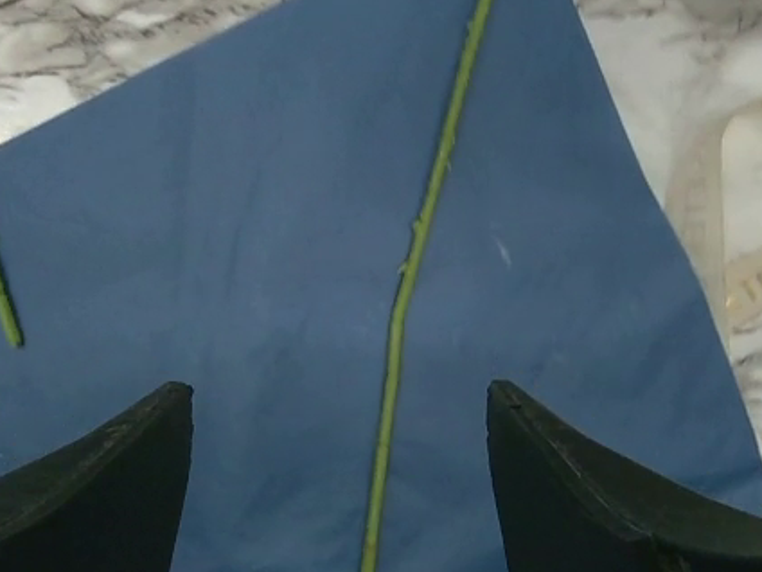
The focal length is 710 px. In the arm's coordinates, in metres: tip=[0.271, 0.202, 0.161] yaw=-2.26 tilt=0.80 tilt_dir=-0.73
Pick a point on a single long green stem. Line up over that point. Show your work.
Single long green stem: at (416, 258)
Going straight down, the gripper lands at: (336, 326)
Error right in the picture ≈ 0.033 m
Error up in the picture ≈ 0.027 m
Picture right, in the arm's axes = (cos(yaw), sin(yaw)) = (cos(-2.26), sin(-2.26)) = (-0.636, -0.772)
Picture up, in the arm's axes = (-sin(yaw), cos(yaw)) = (0.772, -0.636)
Move = error right × picture right + error up × picture up = 0.033 × (-0.636, -0.772) + 0.027 × (0.772, -0.636) = (0.000, -0.043) m
Goal = tip + move = (0.271, 0.202) + (0.000, -0.043) = (0.271, 0.159) m
Length of the move = √(0.000² + (-0.043)²) = 0.043 m
Already lined up (within 0.02 m)? 0.043 ≥ 0.02, so no
